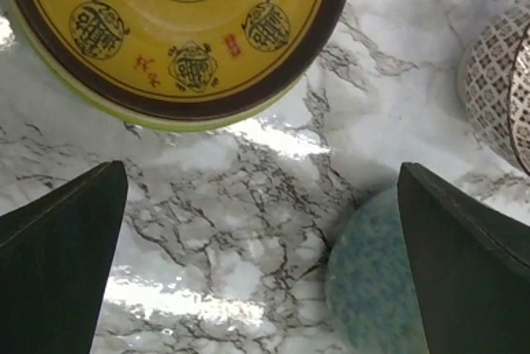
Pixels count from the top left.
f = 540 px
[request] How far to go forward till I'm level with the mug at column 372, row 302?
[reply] About 1.1 centimeters.
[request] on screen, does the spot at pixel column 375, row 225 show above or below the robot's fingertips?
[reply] Below.
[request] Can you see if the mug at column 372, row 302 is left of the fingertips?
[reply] No.
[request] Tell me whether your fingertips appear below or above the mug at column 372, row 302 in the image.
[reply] Above.
